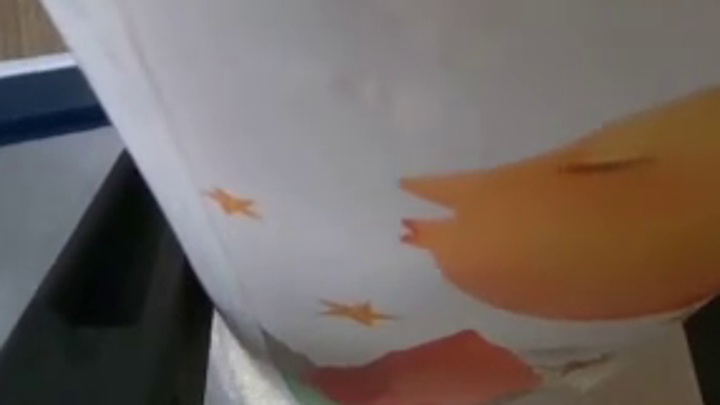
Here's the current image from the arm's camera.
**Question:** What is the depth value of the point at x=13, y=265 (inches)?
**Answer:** 4.6 inches.

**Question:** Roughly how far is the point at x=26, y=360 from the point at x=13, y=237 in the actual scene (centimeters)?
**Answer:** 4.4 centimeters.

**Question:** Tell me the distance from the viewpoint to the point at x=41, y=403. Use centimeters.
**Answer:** 7.6 centimeters.

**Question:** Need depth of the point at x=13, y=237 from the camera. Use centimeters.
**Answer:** 11.8 centimeters.

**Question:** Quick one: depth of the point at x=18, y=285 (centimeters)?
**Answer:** 11.7 centimeters.

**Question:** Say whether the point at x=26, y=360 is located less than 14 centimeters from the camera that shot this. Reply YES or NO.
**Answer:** YES.

